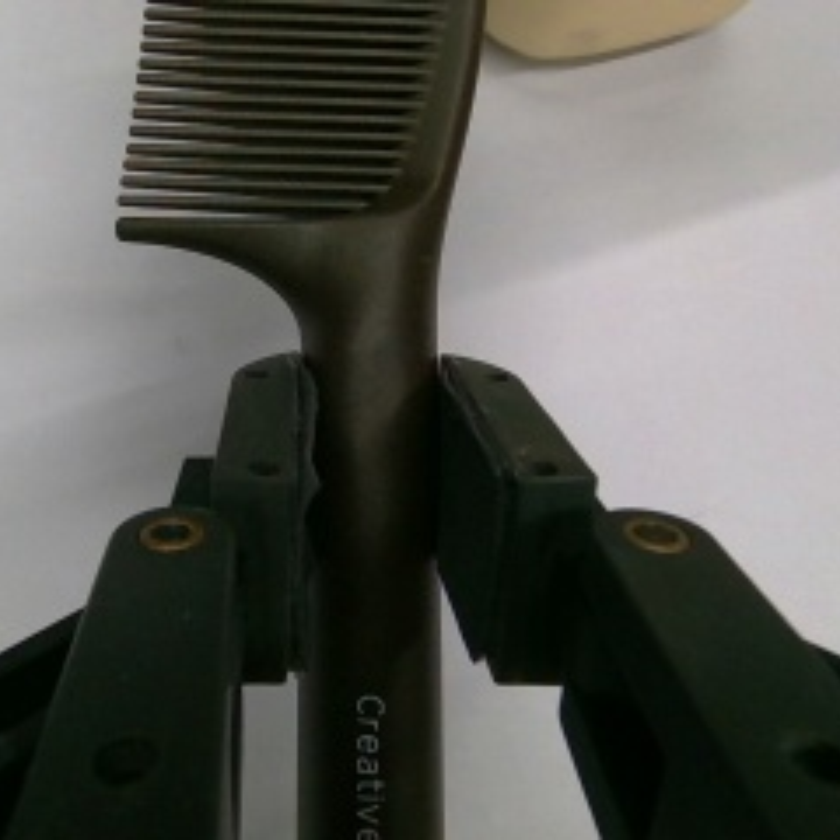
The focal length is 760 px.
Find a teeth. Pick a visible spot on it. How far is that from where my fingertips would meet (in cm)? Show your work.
Where the fingertips would meet: pixel (383, 470), depth: about 11.4 cm
Teeth: pixel (278, 103), depth: about 9.5 cm
Ahead = object depth - fingertip depth = 9.5 - 11.4 = -1.9 cm
Right of the fingertips: about -1.5 cm
Down from the fingertips: about -4.7 cm
Distance = sqrt(ahead^2 + right^2 + down^2) = sqrt((-1.9)^2 + (-1.5)^2 + (-4.7)^2) = 5.3 cm
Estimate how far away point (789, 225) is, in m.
0.183
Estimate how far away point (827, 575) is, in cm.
15.7
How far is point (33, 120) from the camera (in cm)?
16.0
